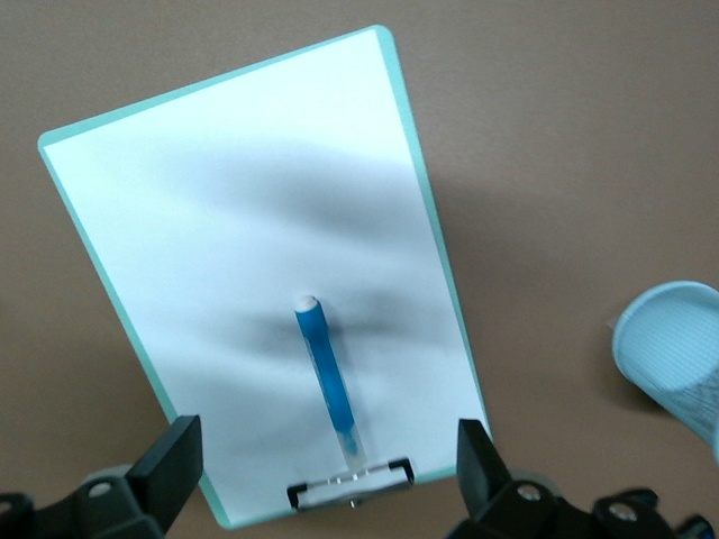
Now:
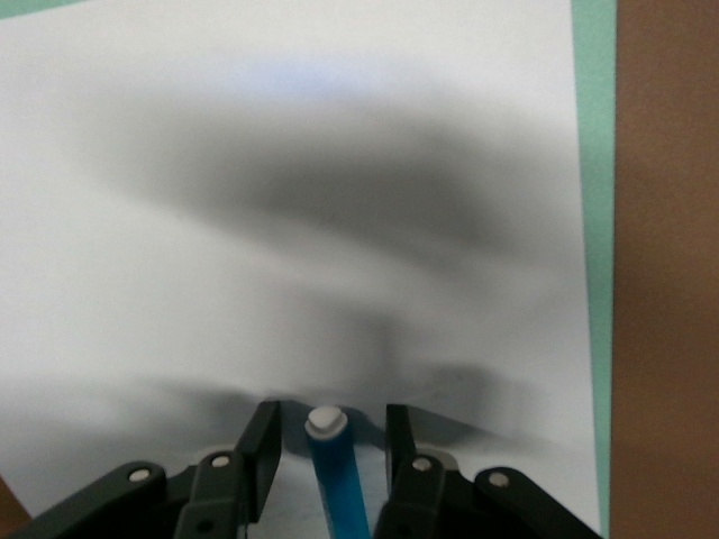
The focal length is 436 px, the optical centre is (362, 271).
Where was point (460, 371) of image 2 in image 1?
[370, 266]
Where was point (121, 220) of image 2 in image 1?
[182, 211]
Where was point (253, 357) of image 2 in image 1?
[260, 277]
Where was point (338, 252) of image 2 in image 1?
[297, 211]
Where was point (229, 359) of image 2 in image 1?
[247, 280]
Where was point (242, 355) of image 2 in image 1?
[254, 276]
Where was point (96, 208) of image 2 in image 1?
[168, 207]
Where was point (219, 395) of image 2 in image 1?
[244, 303]
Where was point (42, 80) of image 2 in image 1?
[137, 145]
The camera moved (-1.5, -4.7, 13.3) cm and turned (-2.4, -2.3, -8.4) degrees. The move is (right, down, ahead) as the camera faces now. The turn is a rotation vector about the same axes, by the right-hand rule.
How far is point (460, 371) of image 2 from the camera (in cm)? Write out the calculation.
Match in image 1: (370, 266)
Lens distortion: small
Corrected for the turn = (370, 266) rotated by (2.4, 2.3, 8.4) degrees = (389, 250)
Shift in y = 250 - 371 = -121 px
Pixels from centre = 250 - 271 = -21 px
Depth = (focal length × move down - pixels from centre × move ahead) / shift = (436 × (-4.7) - (-21) × 13.3) / (-121) = (-2049.2 - (-279.3)) / (-121) = -1769.9 / (-121) = 14.6 cm
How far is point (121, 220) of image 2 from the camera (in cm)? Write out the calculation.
Match in image 1: (182, 211)
Lens distortion: small
Corrected for the turn = (182, 211) rotated by (2.4, 2.3, 8.4) degrees = (213, 169)
Shift in x = 213 - 121 = 92 px
Pixels from centre = 213 - 362 = -149 px
Depth = (focal length × move right - pixels from centre × move ahead) / shift = (436 × (-1.5) - (-149) × 13.3) / 92 = (-654 - (-1981.7)) / 92 = 1327.7 / 92 = 14.4 cm
